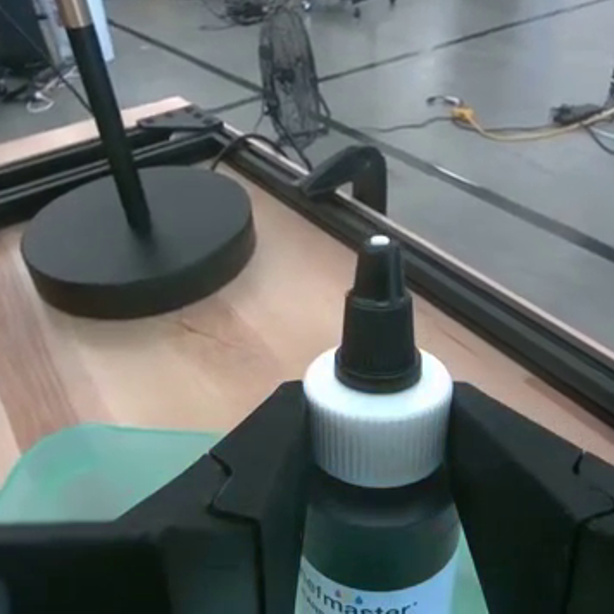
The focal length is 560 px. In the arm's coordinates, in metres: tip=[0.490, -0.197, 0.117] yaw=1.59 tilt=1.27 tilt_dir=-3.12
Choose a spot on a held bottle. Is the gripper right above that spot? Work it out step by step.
Held bottle: at (376, 459)
Going straight down, the gripper lands at: (376, 402)
Offset right in the picture ≈ -0.001 m
Offset up in the picture ≈ -0.017 m
Picture right, in the arm's axes = (cos(yaw), sin(yaw)) = (cos(1.59), sin(1.59)) = (-0.019, 1.000)
Picture up, in the arm's axes = (-sin(yaw), cos(yaw)) = (-1.000, -0.019)
Move = offset right × picture right + offset up × picture up = -0.001 × (-0.019, 1.000) + (-0.017) × (-1.000, -0.019) = (0.017, -0.001) m
New position = tip + move = (0.490, -0.197) + (0.017, -0.001) = (0.507, -0.198) m
Distance to move = √(0.017² + (-0.001)²) = 0.017 m
Lined up (within 0.02 m)? 0.017 < 0.02, so yes
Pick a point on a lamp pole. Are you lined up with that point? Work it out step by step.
Lamp pole: at (106, 104)
Going straight down, the gripper lands at: (376, 402)
Offset right in the picture ≈ -0.137 m
Offset up in the picture ≈ 0.253 m
Picture right, in the arm's axes = (cos(yaw), sin(yaw)) = (cos(1.59), sin(1.59)) = (-0.019, 1.000)
Picture up, in the arm's axes = (-sin(yaw), cos(yaw)) = (-1.000, -0.019)
Move = offset right × picture right + offset up × picture up = -0.137 × (-0.019, 1.000) + 0.253 × (-1.000, -0.019) = (-0.250, -0.142) m
New position = tip + move = (0.490, -0.197) + (-0.250, -0.142) = (0.240, -0.339) m
Distance to move = √((-0.250)² + (-0.142)²) = 0.288 m
Lined up (within 0.02 m)? 0.288 ≥ 0.02, so no
